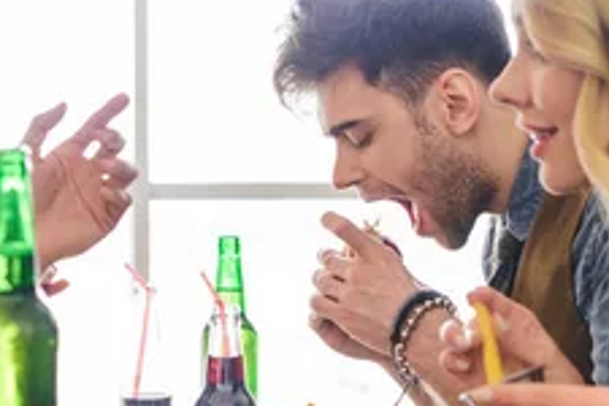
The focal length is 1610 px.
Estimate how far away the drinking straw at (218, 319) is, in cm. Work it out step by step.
Opposite edges: (204, 271), (209, 357)
Actual span ≈ 9.0 cm
Span in pixels = sqrt((209 - 204)^2 + (357 - 271)^2) = 86 px
Depth = focal length * actual span / span in pixels = 1610 * 9.0 / 86 = 168.5 cm
